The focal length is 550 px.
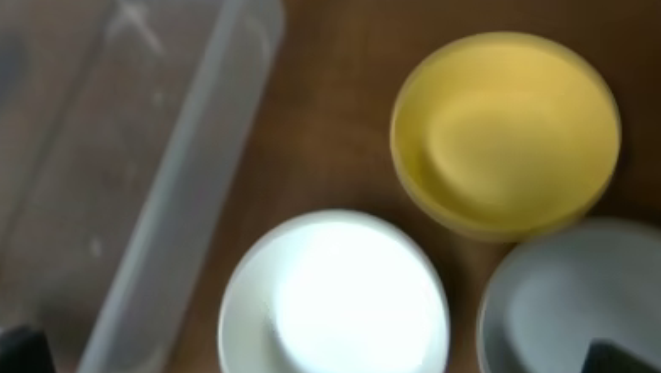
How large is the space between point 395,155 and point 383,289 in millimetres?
79

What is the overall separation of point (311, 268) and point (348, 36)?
0.556 feet

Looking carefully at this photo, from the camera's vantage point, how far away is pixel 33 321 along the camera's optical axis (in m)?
0.368

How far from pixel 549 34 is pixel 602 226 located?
0.131 metres

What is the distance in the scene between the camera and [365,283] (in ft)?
1.081

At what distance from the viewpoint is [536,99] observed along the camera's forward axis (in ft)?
1.120

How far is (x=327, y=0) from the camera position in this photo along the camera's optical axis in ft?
1.331

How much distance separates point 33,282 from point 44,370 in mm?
324

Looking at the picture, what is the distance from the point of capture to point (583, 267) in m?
0.312

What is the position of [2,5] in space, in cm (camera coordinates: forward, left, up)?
(35.3, 21.8, 12.0)

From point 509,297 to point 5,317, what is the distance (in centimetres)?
33.3

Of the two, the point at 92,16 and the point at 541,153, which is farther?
the point at 92,16

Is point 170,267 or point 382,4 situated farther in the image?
point 382,4

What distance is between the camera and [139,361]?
0.313 metres

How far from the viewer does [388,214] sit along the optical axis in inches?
13.60

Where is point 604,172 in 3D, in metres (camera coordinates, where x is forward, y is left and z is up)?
(0.292, -0.143, 0.008)

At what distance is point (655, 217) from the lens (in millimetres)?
315

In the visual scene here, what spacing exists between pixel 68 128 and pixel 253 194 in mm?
166

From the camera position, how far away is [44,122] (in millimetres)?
408

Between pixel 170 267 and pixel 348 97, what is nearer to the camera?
pixel 170 267

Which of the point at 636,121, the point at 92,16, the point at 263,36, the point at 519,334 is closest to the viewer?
the point at 519,334

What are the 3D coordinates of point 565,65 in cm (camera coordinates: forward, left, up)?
(30.8, -13.0, 6.7)

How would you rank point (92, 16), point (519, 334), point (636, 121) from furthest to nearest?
1. point (92, 16)
2. point (636, 121)
3. point (519, 334)
